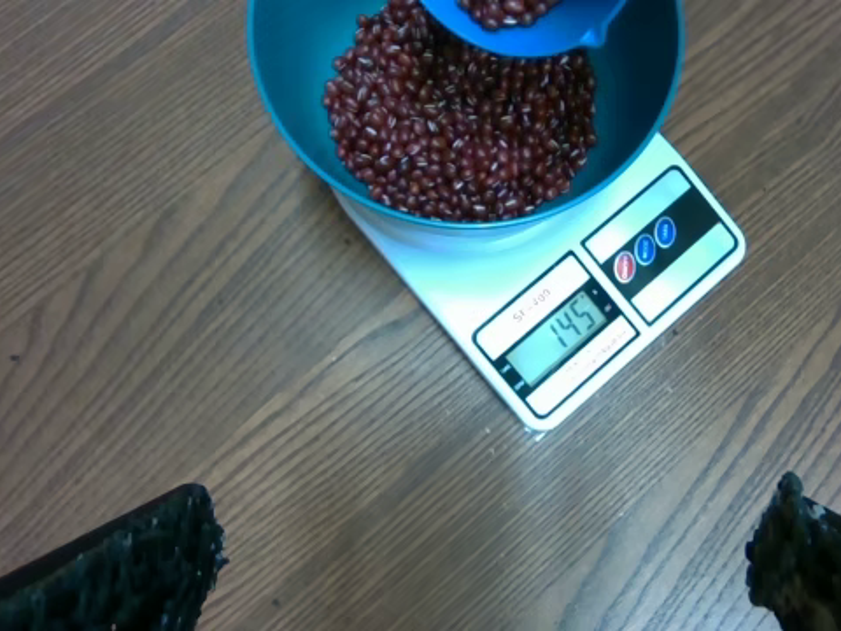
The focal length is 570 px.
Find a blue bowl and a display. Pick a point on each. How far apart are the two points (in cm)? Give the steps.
Blue bowl: pixel (298, 32), depth ≈ 24.1 cm
Display: pixel (572, 325), depth ≈ 28.6 cm
Offset across the image ≈ 17.5 cm
Depth offset = 28.6 - 24.1 = 4.5 cm
Straight-line distance = √(offset across the image² + depth offset²) = √(17.5² + 4.5²) = 18.1 cm
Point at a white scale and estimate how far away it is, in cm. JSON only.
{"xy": [556, 295], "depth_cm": 28.6}
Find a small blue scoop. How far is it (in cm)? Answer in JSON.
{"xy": [568, 28], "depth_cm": 19.9}
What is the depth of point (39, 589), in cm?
6.1
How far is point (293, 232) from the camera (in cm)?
30.4
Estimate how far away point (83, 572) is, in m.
0.067
